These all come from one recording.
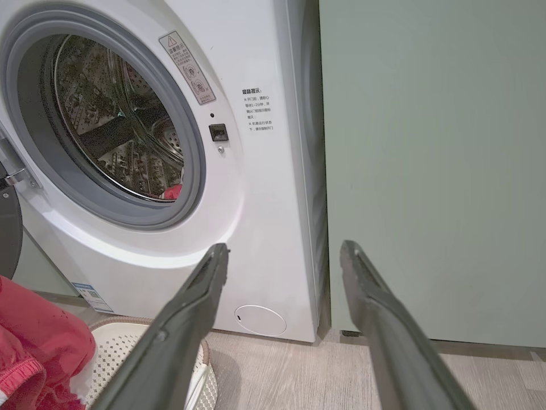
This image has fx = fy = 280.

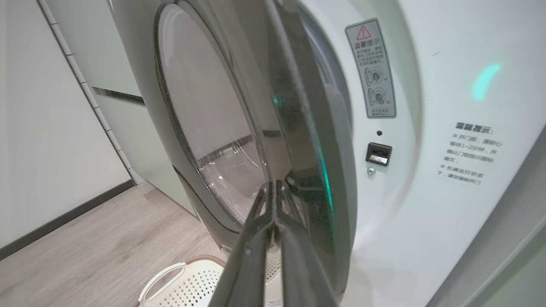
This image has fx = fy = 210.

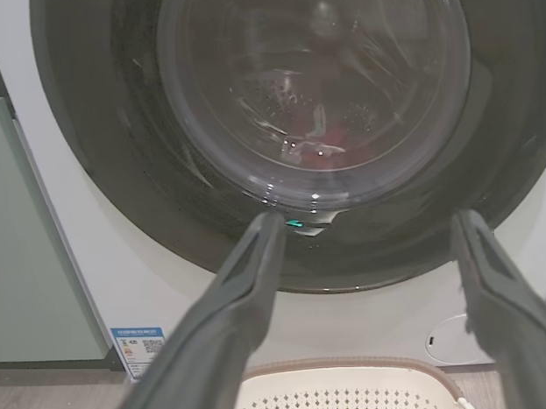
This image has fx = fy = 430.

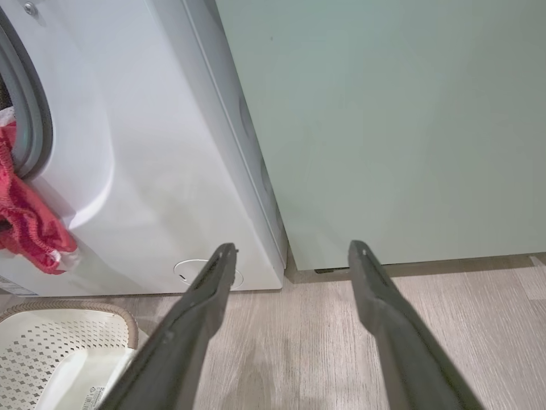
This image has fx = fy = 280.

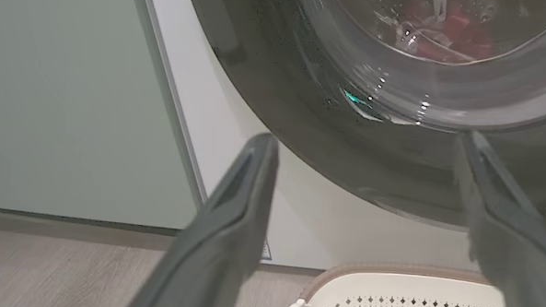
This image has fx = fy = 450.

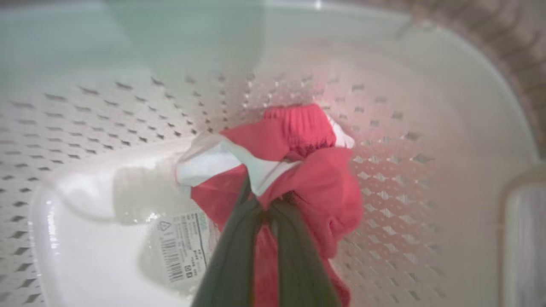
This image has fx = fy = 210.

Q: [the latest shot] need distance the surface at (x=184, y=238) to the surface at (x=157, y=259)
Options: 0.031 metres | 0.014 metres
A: 0.031 metres
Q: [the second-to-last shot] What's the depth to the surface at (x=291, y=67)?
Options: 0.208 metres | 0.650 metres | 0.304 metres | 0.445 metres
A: 0.445 metres
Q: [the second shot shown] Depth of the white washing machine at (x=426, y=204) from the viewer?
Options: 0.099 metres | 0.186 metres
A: 0.186 metres
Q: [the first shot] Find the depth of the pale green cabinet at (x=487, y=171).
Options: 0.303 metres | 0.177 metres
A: 0.303 metres
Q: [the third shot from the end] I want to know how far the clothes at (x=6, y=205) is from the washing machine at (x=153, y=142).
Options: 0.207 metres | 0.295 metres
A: 0.207 metres
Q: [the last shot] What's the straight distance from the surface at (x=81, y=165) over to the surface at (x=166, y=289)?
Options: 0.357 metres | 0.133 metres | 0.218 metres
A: 0.133 metres
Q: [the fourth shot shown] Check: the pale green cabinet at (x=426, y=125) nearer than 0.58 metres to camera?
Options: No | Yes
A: Yes
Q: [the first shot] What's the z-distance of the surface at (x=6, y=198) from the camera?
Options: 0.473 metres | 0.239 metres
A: 0.473 metres
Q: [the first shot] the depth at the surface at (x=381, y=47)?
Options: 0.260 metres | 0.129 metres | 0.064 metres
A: 0.260 metres
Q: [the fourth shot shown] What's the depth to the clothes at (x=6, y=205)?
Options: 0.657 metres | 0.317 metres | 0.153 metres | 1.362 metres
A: 0.317 metres
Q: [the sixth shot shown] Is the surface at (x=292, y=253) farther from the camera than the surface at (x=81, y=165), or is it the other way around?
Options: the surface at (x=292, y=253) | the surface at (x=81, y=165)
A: the surface at (x=81, y=165)
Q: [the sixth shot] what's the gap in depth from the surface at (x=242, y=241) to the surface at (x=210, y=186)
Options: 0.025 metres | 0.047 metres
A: 0.047 metres
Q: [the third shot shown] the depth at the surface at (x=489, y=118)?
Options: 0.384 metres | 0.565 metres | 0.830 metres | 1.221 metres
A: 0.384 metres
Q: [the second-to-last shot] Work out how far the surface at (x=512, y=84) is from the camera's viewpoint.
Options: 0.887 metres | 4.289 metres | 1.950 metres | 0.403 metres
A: 0.403 metres
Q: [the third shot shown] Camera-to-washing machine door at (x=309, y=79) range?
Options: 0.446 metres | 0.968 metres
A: 0.446 metres
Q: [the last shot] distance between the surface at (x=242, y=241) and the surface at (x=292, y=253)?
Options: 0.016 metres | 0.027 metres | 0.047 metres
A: 0.016 metres
